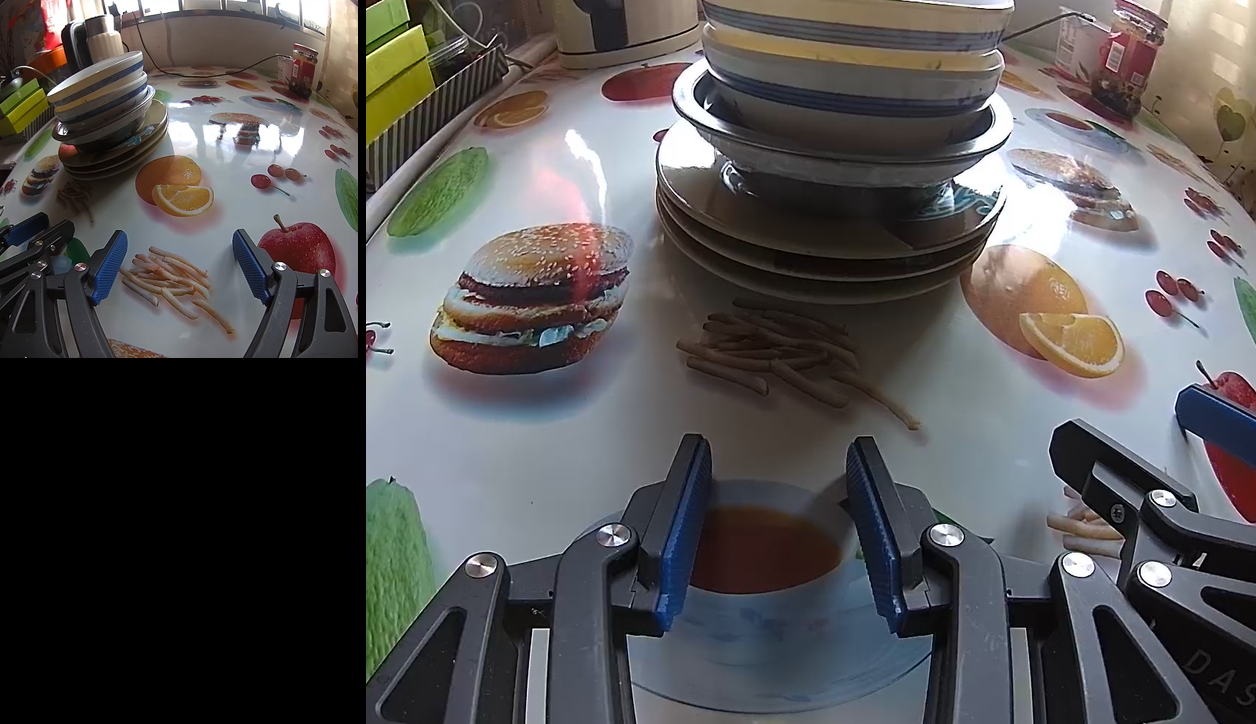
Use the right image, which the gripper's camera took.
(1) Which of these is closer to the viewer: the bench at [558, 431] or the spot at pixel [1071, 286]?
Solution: bench at [558, 431]
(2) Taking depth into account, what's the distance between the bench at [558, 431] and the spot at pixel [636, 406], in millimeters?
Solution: 28
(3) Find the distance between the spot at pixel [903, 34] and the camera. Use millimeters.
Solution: 94
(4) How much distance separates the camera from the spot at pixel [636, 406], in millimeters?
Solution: 137
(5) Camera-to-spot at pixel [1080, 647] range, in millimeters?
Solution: 50
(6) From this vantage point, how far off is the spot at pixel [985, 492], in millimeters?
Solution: 130
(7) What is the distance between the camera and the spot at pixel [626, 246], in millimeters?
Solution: 176
